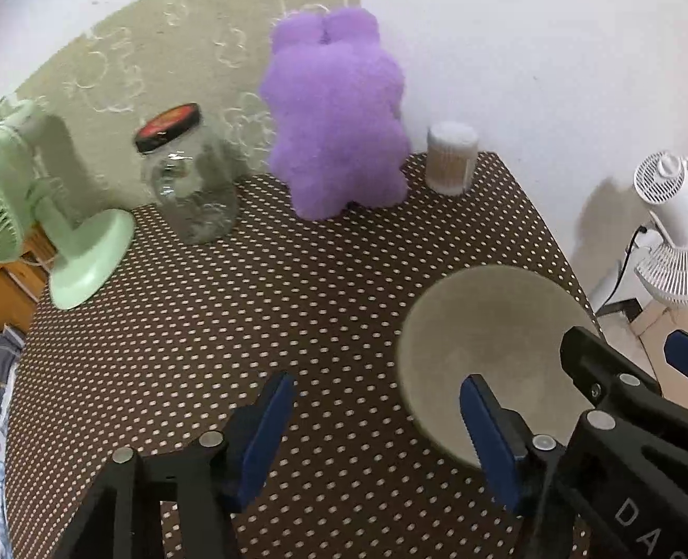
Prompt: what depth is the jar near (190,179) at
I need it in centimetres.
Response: 25.9 cm from the camera.

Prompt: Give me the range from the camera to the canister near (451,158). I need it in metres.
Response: 0.298 m or so.

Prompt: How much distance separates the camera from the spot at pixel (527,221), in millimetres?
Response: 304 mm, roughly.

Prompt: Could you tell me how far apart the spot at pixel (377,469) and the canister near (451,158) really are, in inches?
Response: Looks like 11.3 in.

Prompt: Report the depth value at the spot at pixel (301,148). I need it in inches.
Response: It's about 11.0 in away.

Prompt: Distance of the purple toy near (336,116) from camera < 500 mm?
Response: yep

